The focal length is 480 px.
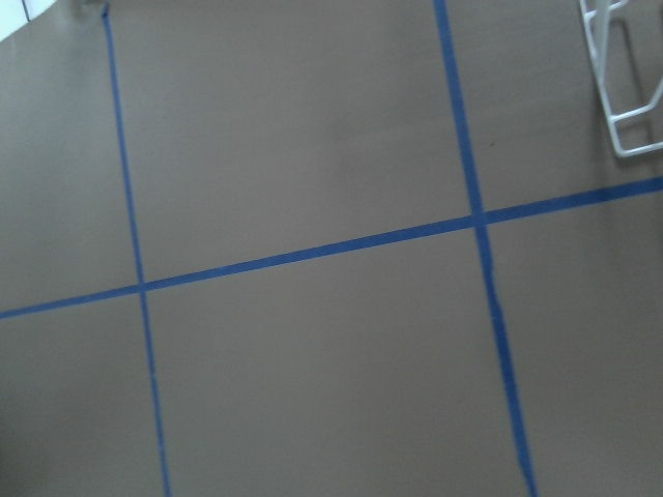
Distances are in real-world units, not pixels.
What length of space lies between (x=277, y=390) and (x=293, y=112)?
0.27 m

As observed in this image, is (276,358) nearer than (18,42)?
Yes

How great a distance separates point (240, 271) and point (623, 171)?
13.66 inches

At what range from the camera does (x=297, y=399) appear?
460 mm

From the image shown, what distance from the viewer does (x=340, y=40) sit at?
1.452 feet

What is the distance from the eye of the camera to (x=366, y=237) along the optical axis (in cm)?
42.8

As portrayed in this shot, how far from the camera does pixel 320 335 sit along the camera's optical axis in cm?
44.9

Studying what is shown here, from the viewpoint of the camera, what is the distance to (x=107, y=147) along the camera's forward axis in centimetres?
59.1

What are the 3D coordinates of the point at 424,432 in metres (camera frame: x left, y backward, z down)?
(-0.077, -0.402, 0.156)

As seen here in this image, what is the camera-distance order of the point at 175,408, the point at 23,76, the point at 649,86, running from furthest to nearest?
1. the point at 23,76
2. the point at 175,408
3. the point at 649,86

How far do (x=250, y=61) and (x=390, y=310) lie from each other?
0.29 meters

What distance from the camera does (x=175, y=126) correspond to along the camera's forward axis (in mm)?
538

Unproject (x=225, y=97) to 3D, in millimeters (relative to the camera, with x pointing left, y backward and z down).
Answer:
(113, -505, -158)

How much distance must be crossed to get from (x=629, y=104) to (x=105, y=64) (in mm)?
569

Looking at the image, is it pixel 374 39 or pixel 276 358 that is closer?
pixel 374 39

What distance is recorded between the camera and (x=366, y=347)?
1.401ft

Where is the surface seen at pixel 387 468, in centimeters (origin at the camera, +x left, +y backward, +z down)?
(-4.8, -41.6, 19.3)

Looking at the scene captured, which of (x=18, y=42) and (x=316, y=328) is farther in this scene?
(x=18, y=42)

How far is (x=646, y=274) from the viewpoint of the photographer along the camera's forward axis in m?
0.33

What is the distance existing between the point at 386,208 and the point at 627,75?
200 mm

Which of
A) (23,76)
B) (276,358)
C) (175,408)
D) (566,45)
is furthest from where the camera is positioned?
(23,76)

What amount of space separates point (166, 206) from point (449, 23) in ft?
1.15

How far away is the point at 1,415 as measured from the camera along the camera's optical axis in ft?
2.28
